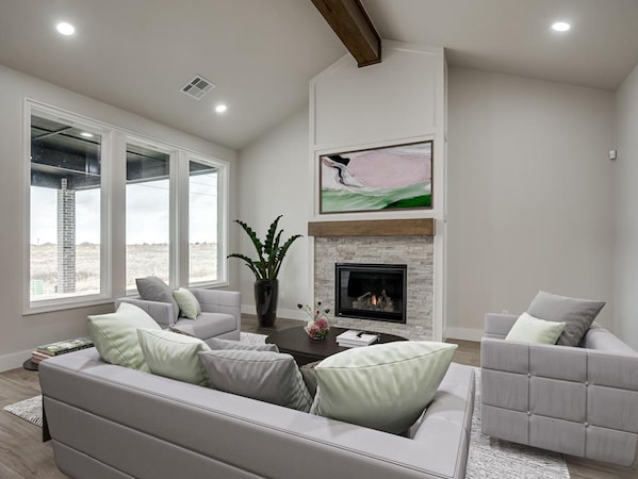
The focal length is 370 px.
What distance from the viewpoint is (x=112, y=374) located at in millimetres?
1580

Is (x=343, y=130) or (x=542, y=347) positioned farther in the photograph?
(x=343, y=130)

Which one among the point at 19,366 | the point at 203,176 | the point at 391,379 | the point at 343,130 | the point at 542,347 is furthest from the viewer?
the point at 203,176

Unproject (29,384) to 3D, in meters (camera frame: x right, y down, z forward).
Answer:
(-2.46, 1.23, 3.09)

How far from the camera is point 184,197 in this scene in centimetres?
544

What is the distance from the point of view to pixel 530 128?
4430 millimetres

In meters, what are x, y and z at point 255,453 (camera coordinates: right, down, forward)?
(-0.20, 0.68, 1.16)

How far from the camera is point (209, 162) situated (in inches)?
235

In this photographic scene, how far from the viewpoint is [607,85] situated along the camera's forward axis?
13.0ft

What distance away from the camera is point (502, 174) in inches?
179

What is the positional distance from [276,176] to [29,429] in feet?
14.9

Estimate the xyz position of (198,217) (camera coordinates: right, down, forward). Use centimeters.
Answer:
(-190, -34, 580)

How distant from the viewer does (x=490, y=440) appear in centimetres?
226

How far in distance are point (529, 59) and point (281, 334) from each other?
3.81 metres

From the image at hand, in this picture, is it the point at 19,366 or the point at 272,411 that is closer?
the point at 272,411

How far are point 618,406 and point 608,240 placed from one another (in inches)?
114

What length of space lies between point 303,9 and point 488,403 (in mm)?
3938

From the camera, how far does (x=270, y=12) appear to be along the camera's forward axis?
3.81 meters

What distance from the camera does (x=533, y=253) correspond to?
14.4 feet

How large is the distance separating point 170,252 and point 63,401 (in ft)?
12.3

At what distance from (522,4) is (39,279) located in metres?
5.16

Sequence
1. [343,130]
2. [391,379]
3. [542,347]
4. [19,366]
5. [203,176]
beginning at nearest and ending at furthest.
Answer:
[391,379] → [542,347] → [19,366] → [343,130] → [203,176]

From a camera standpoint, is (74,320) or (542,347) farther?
(74,320)
